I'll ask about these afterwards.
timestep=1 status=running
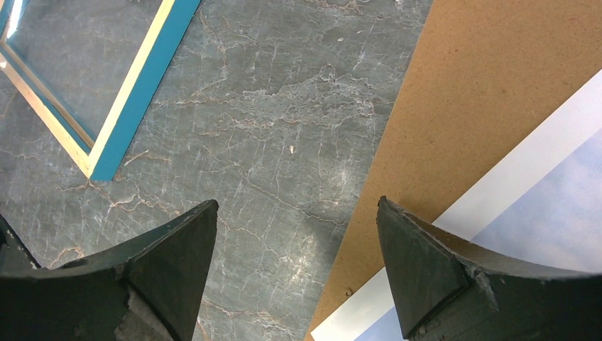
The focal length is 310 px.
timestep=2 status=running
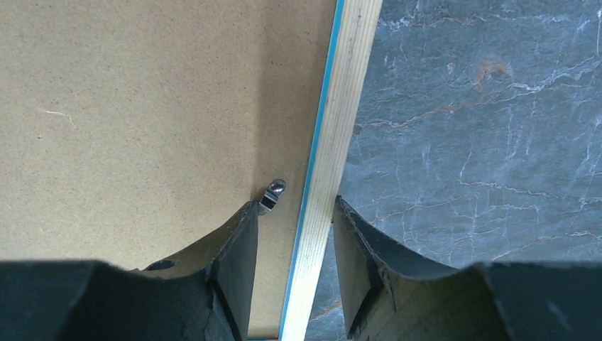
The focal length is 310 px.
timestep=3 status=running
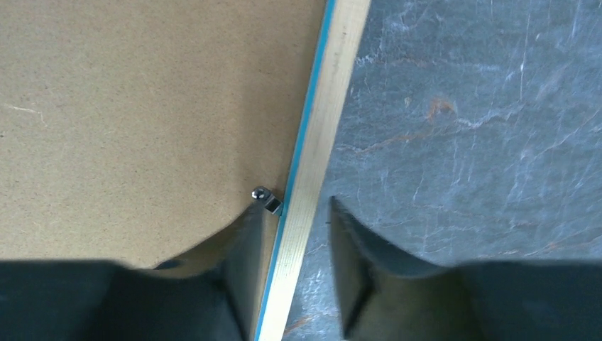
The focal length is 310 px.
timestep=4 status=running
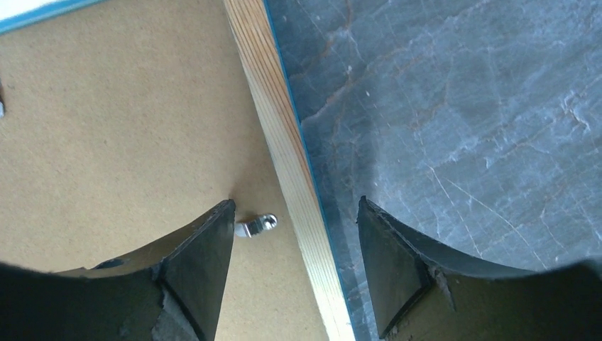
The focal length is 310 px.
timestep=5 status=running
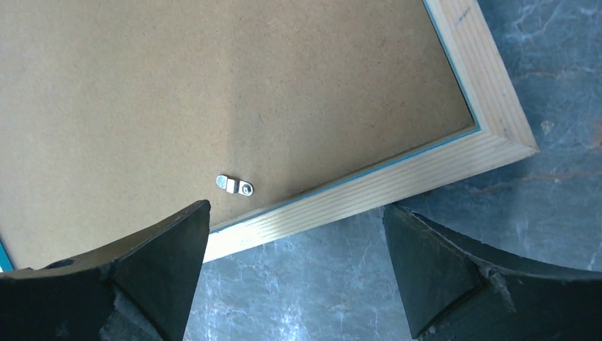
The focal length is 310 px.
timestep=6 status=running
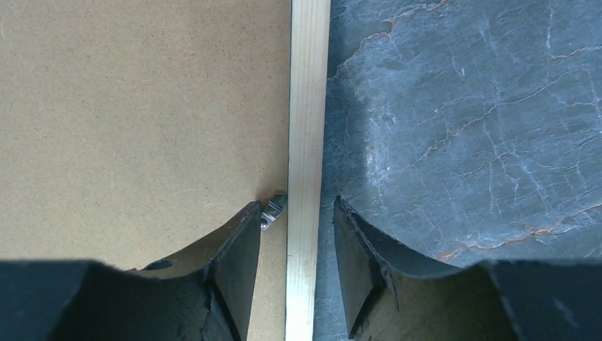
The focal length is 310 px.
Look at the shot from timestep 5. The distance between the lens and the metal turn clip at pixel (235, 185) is 177 mm.
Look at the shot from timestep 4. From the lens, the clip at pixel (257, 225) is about 159 mm away.
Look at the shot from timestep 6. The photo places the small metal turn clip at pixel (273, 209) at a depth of 153 mm.
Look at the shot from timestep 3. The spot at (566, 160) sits 214 mm from the camera.
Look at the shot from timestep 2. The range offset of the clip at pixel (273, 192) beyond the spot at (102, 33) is 40 mm.
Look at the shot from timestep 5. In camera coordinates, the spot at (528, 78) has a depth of 121 mm.
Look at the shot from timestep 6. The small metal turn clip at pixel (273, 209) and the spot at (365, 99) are 69 mm apart.
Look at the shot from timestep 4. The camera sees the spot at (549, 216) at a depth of 164 mm.
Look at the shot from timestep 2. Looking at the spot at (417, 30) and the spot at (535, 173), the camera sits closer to the spot at (417, 30).
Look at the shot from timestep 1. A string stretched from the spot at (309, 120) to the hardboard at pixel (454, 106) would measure 83 mm.
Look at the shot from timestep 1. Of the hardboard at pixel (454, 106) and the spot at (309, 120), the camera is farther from the spot at (309, 120).
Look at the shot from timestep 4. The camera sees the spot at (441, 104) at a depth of 147 mm.
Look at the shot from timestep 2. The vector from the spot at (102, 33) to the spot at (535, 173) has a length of 232 mm.
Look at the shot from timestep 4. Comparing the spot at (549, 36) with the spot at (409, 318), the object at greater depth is the spot at (549, 36).
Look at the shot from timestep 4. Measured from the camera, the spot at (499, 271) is 65 mm away.
